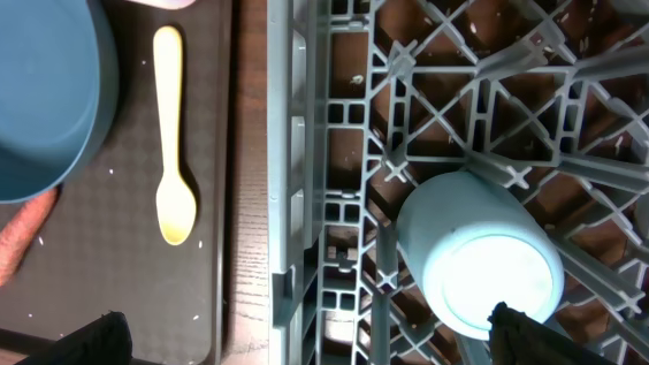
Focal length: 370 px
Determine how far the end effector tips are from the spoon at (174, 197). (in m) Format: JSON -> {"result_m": 0.22}
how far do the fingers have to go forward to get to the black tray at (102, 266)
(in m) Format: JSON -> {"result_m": 0.20}
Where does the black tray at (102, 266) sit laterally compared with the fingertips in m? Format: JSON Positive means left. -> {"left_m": 0.18}
